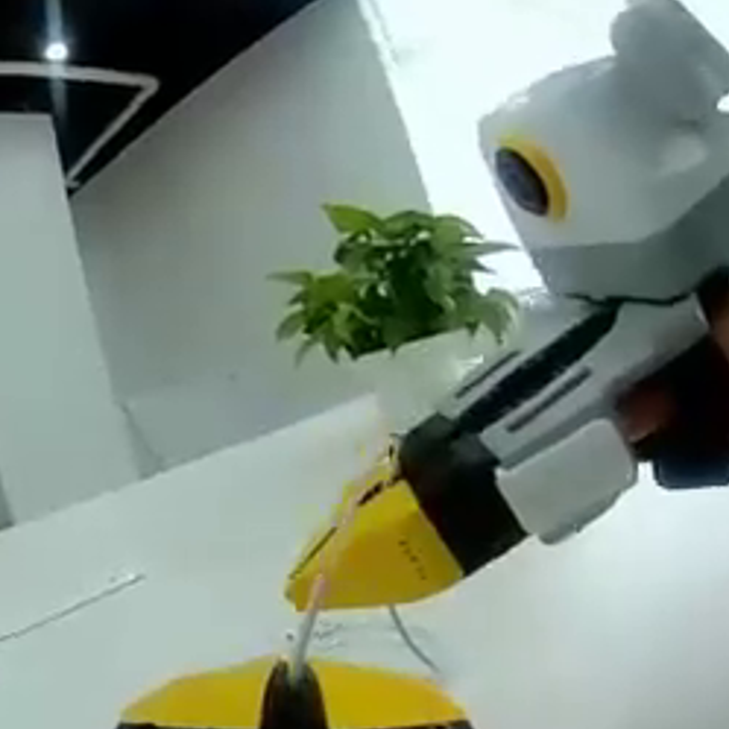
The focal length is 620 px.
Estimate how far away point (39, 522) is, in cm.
100.8
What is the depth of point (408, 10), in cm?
230.7
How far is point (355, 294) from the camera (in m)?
0.912
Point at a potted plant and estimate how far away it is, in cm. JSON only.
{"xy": [402, 303], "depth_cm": 85.5}
